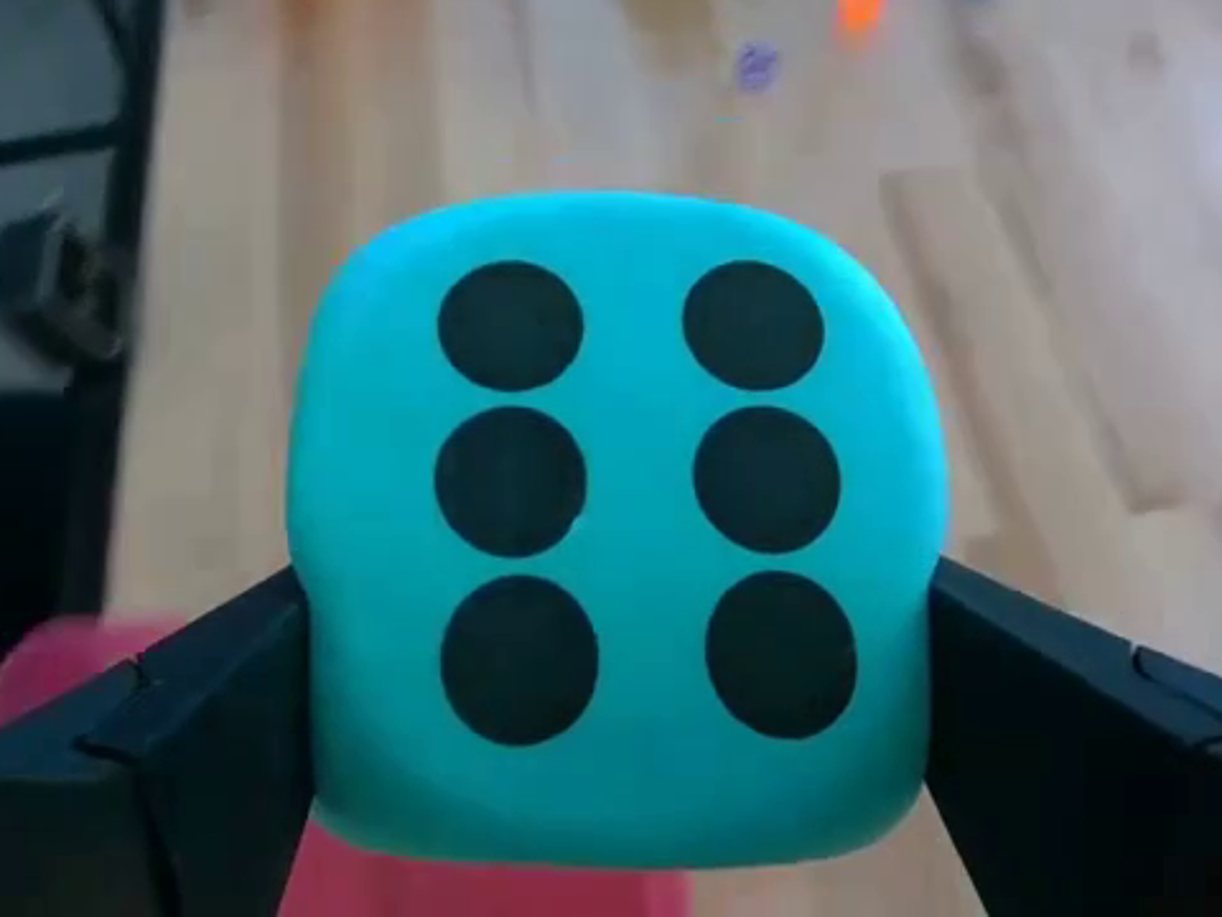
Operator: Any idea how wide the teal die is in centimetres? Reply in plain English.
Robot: I'd estimate 7.3 cm.
